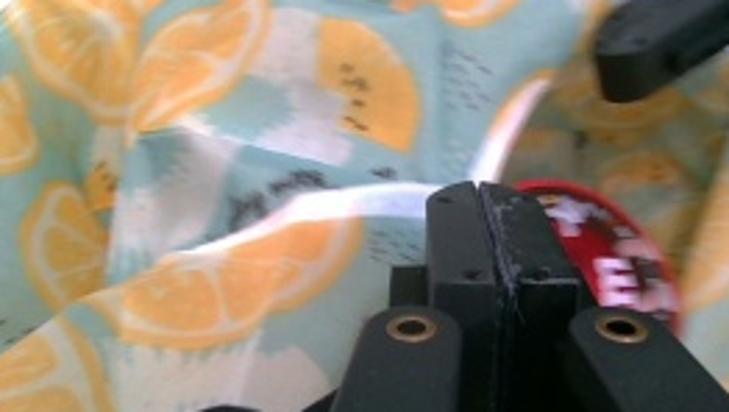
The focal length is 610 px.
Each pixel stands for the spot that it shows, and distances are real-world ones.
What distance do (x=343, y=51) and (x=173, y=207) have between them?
52 millimetres

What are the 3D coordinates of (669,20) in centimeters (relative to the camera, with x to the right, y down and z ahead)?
(8.1, -4.9, 15.6)

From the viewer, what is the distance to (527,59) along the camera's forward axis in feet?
0.50

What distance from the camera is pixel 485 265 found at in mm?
83

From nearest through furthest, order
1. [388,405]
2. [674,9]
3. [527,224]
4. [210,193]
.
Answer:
[388,405] < [527,224] < [210,193] < [674,9]

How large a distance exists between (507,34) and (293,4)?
54 mm

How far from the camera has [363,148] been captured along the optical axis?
0.13m

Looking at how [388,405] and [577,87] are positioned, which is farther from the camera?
[577,87]

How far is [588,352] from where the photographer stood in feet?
0.22

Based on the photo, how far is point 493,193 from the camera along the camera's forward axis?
0.11 meters

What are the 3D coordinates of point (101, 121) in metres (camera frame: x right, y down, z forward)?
(-0.074, -0.024, 0.179)

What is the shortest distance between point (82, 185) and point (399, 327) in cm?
13.4

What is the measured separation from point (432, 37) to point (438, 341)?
93 millimetres

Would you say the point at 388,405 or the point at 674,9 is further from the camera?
the point at 674,9

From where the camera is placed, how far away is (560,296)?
7.7cm

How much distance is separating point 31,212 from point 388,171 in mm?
102

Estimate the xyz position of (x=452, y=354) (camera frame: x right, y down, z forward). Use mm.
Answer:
(10, 17, 68)

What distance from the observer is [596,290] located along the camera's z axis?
0.493 feet

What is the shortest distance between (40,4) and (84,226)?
0.06 m

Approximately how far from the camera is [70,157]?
17.7 centimetres

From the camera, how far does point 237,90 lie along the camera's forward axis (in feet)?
0.48

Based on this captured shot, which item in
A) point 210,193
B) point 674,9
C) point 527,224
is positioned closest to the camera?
point 527,224
